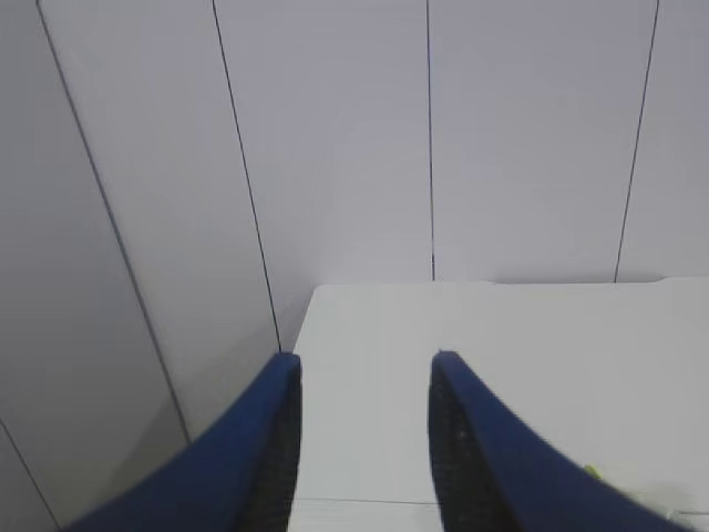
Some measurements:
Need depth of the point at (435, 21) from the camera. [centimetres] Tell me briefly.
About 101.5 cm.

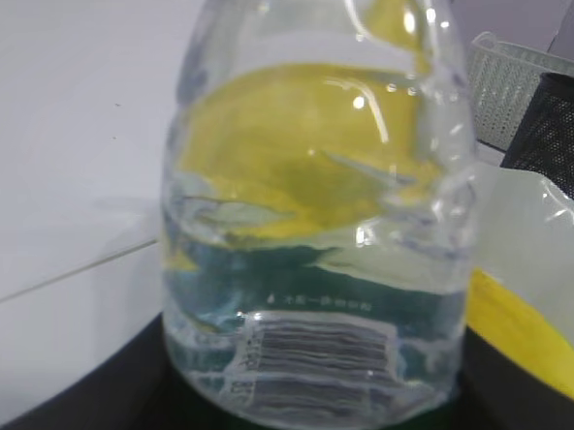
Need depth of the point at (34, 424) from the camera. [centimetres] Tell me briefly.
About 6.7 cm.

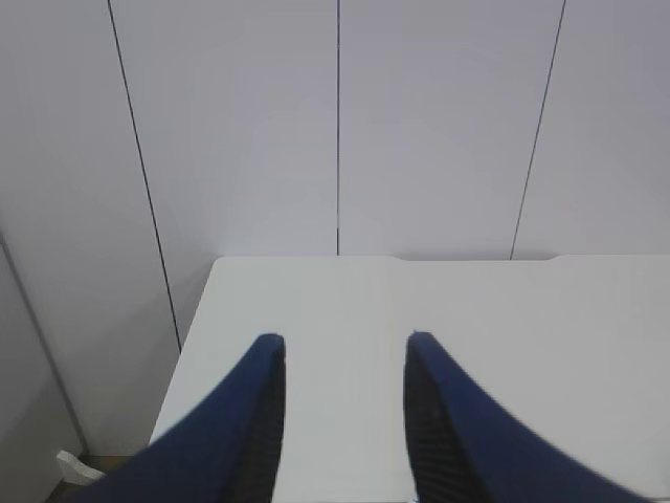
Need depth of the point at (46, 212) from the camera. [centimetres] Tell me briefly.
About 112.8 cm.

